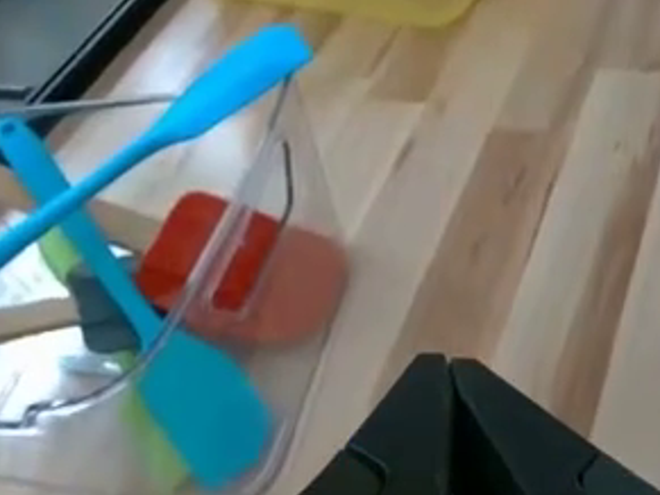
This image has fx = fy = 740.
distant one of the point at (509, 473), the point at (425, 23):
The point at (425, 23).
the point at (527, 28) depth from viewpoint:
17.1 inches.
range to the point at (164, 446):
12.6 inches.
camera depth of the point at (579, 462):
2.7 inches.
the point at (78, 280) z-depth:
12.3 inches.
sensor-to-point at (123, 198) distance:
17.9 inches.
